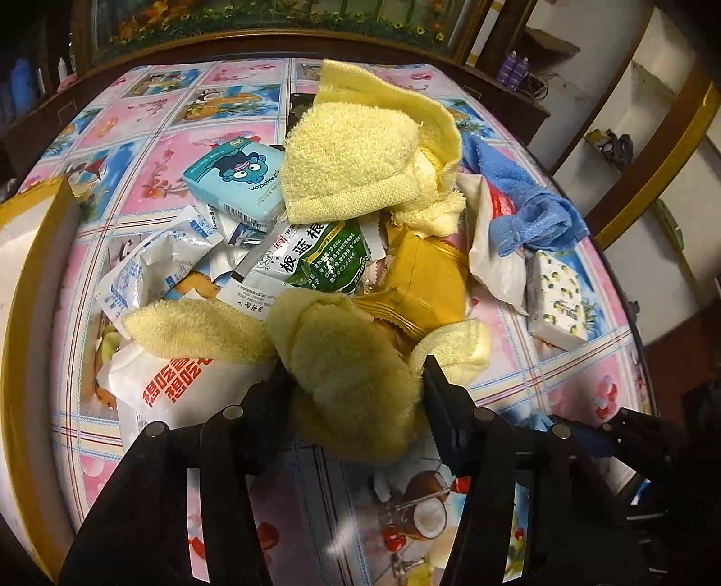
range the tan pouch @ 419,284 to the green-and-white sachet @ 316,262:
5.2cm
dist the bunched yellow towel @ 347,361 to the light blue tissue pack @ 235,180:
11.6cm
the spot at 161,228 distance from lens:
15.0cm
